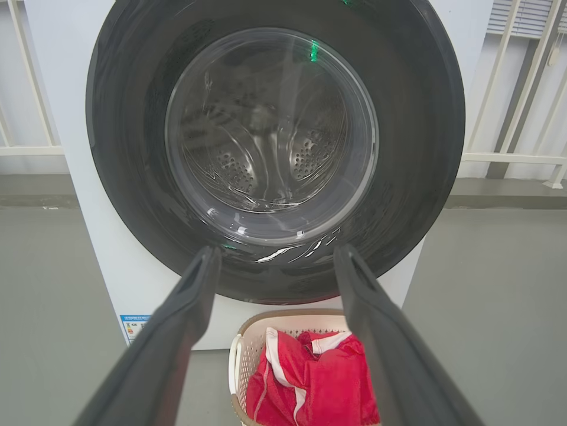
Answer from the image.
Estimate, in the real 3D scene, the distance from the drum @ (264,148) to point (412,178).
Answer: 24.3 cm
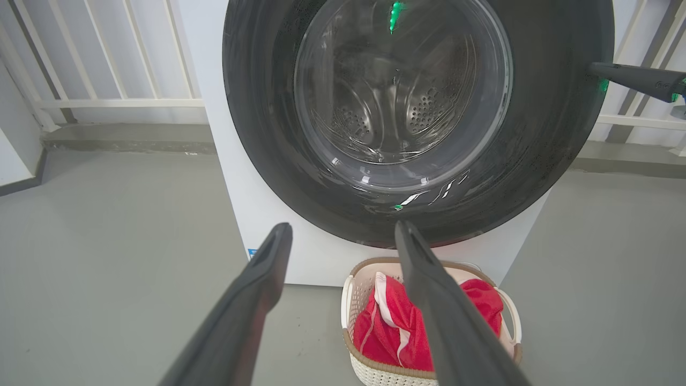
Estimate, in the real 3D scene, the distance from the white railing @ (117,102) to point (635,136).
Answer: 295.8 cm
